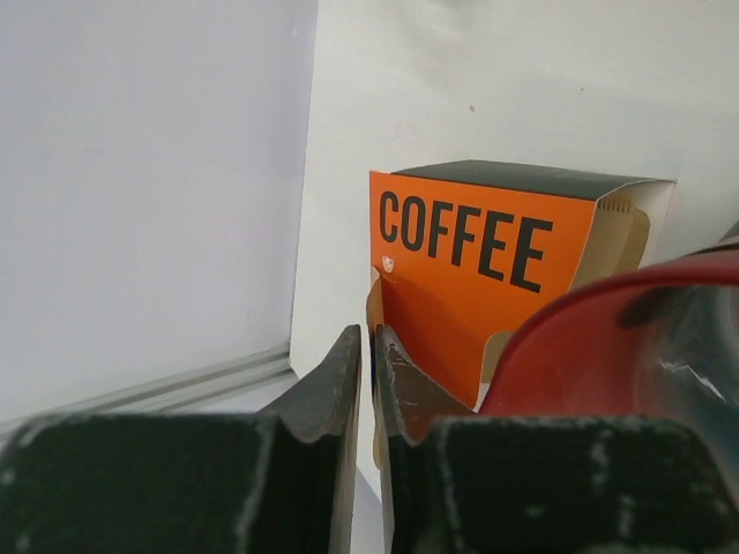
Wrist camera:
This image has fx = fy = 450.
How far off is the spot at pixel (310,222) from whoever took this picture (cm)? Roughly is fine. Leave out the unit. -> 42
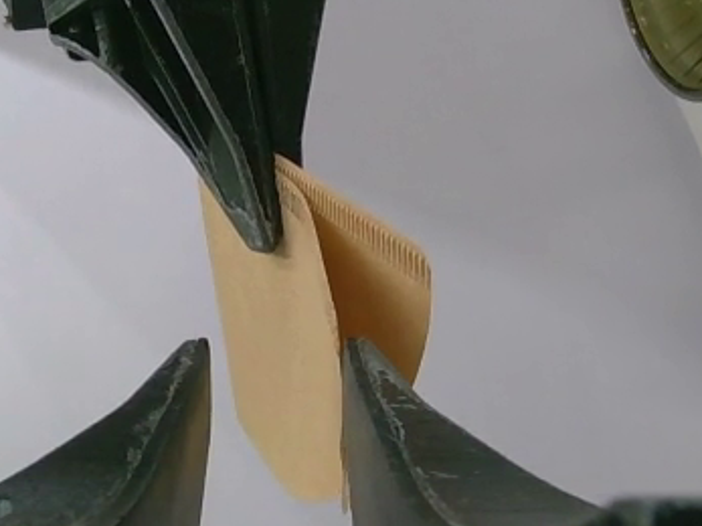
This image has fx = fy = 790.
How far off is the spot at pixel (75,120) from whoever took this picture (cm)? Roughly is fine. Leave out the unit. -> 83
